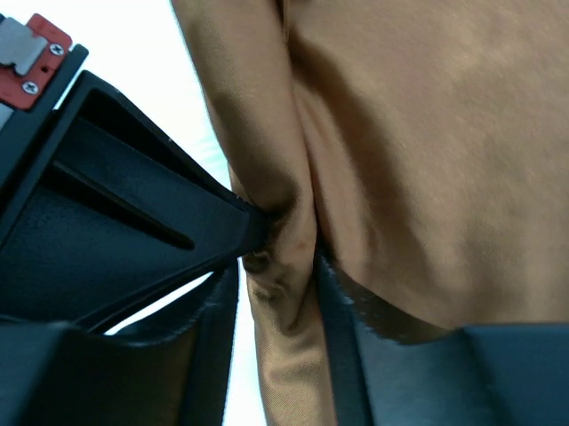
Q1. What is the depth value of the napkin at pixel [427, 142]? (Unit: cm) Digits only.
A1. 12

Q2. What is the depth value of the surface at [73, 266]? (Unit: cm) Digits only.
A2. 9

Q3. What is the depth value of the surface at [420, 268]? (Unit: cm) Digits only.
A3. 13

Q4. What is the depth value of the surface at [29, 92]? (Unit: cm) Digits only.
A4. 7

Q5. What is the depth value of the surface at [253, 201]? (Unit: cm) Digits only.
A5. 14

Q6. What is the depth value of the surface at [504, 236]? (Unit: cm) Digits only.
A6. 12

